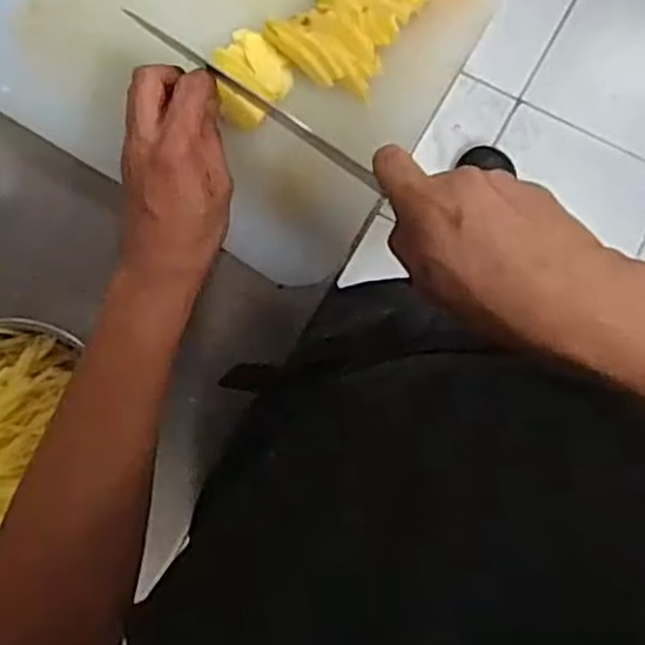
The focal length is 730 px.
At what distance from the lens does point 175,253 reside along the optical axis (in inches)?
17.71

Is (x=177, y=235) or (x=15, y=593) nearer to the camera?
(x=15, y=593)

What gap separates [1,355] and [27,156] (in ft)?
0.520

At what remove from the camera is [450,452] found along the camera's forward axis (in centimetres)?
47.5

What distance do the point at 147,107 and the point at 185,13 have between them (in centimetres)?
9.8

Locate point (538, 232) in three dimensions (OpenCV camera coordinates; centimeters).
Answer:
(10.3, -4.9, 39.8)

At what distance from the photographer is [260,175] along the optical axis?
0.513 m

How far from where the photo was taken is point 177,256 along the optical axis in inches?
17.77

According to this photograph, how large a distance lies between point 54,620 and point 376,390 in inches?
8.75

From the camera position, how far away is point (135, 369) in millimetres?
446

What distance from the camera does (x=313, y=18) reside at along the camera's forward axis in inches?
18.76

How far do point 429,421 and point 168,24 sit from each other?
0.309 meters

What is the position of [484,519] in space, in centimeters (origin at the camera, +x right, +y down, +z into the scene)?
(8.0, 10.0, 46.7)

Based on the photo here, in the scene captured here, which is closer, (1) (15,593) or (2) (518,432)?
(1) (15,593)

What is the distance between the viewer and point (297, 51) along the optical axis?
48.6cm

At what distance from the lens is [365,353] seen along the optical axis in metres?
0.489

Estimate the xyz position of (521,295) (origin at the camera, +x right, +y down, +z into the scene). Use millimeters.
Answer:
(92, -18, 396)

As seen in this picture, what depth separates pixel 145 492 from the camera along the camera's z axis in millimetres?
454

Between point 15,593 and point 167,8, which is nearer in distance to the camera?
point 15,593

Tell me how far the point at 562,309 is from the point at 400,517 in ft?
0.541

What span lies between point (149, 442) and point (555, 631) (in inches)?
8.82
